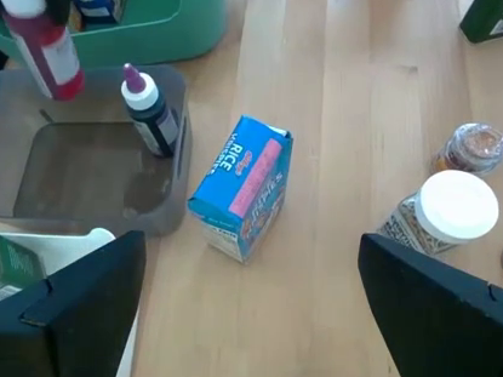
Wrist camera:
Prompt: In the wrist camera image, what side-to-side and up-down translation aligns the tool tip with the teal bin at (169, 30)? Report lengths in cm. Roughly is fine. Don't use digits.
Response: left six centimetres, up six centimetres

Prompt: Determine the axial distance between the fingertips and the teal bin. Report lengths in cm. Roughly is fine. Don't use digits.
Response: thirty-two centimetres

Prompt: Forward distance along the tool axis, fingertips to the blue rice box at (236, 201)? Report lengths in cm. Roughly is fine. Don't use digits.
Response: twelve centimetres

